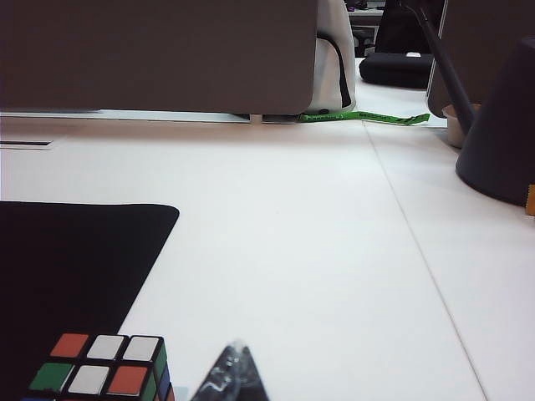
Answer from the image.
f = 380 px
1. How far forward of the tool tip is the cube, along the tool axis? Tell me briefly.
Approx. 5.2 cm.
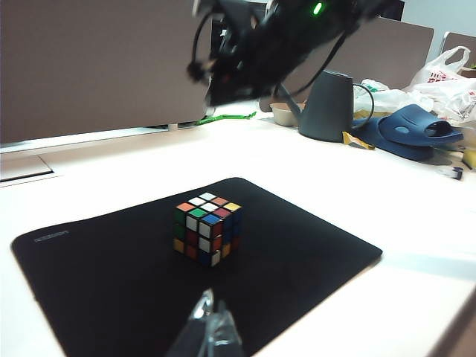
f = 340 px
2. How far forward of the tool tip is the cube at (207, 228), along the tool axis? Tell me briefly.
Approx. 22.9 cm.
